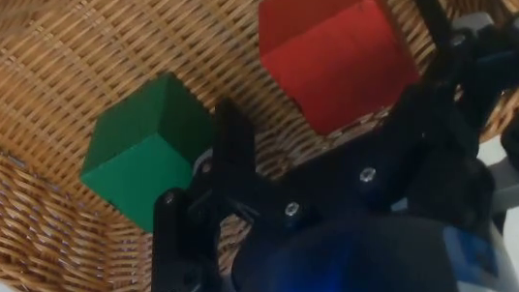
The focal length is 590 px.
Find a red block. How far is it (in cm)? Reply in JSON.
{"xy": [336, 39], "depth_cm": 23.2}
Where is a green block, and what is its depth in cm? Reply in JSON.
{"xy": [147, 148], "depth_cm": 26.5}
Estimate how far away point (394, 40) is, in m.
0.232
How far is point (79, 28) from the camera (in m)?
0.292
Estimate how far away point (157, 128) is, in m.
0.263
